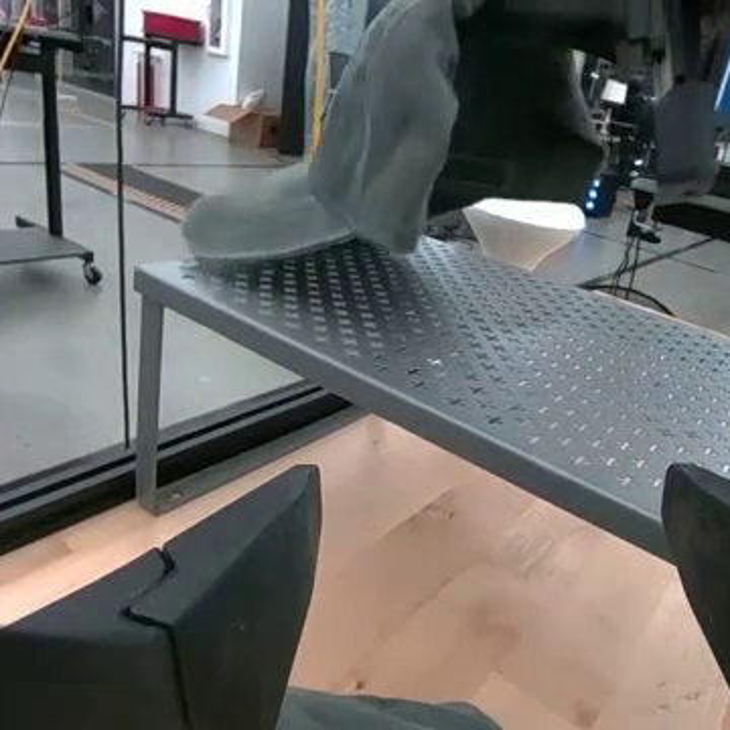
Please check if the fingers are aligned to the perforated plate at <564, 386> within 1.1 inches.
No

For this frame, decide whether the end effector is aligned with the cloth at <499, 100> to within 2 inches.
No

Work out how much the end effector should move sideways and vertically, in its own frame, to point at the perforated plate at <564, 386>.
Right: 1.8 inches, down: 1.7 inches

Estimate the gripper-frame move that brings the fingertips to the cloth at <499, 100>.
Right: 0.9 inches, up: 2.7 inches, forward: 8.9 inches

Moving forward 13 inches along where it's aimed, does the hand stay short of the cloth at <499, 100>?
No

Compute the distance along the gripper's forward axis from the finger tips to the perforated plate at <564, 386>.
6.1 inches

